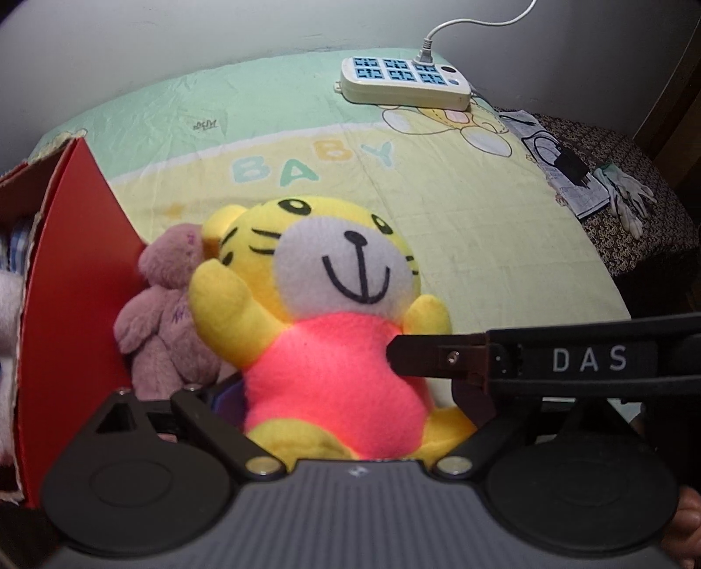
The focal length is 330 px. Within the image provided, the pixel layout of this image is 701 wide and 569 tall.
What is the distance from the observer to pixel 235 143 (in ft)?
1.008

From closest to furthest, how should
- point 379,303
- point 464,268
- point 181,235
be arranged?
point 379,303 < point 181,235 < point 464,268

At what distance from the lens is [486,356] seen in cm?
8.4

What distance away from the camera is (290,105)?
13.67 inches

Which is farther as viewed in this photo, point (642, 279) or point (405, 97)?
point (642, 279)

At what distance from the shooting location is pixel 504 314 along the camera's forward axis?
23.9 centimetres

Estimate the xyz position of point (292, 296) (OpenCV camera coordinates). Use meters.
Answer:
(-0.027, 0.002, 0.122)

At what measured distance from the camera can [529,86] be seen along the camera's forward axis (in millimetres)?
592

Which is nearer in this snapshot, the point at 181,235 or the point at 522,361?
the point at 522,361

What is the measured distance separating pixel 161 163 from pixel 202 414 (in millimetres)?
325

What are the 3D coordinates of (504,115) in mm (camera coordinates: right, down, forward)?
(317, -389, 597)

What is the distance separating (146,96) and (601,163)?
3.149 feet

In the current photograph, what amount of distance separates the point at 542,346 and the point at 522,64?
0.764m

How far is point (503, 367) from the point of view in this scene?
0.263ft

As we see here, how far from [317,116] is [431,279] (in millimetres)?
239

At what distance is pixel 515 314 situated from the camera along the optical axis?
239 mm

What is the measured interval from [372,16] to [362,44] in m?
0.060

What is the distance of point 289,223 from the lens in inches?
5.11

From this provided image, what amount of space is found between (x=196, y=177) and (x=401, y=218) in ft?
0.666

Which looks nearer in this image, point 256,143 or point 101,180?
point 101,180

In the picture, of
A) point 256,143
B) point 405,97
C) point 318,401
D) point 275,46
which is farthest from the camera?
point 275,46

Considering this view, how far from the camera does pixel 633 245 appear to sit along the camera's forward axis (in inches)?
19.19

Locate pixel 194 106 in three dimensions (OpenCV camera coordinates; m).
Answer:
(-0.224, -0.249, 0.344)
